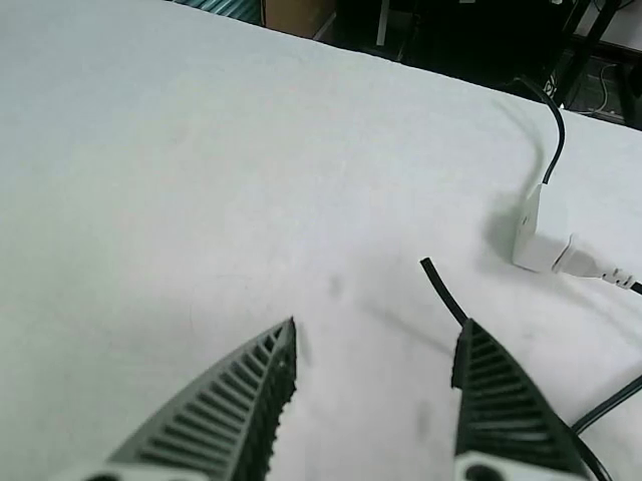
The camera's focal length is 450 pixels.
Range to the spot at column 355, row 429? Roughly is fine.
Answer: The depth is 204 millimetres.
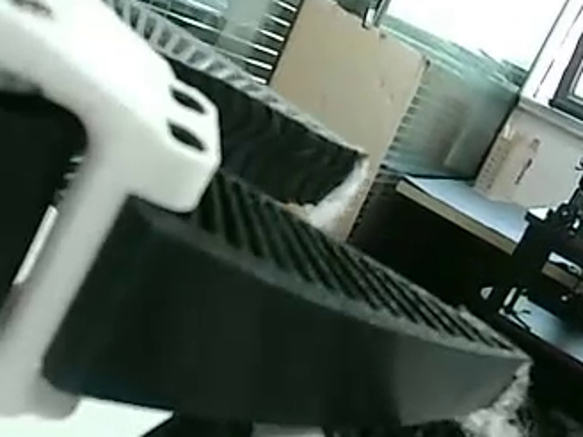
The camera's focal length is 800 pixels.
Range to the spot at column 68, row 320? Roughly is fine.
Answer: The depth is 87 millimetres.
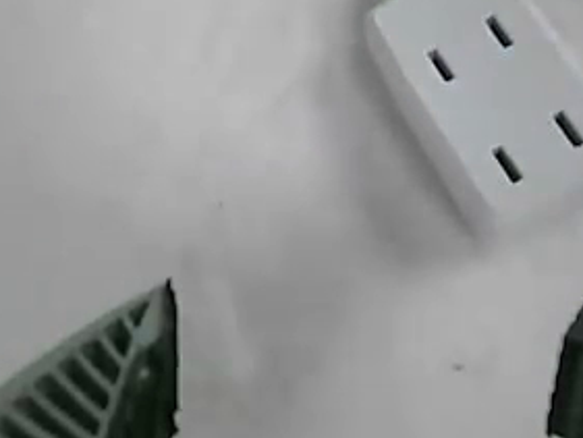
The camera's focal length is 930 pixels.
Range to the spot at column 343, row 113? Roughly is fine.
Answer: The depth is 192 millimetres.
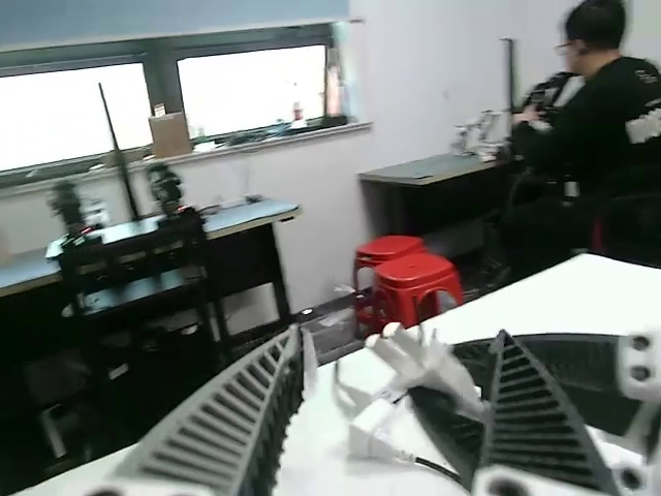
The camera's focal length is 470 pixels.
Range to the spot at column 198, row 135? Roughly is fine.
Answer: The depth is 2166 millimetres.
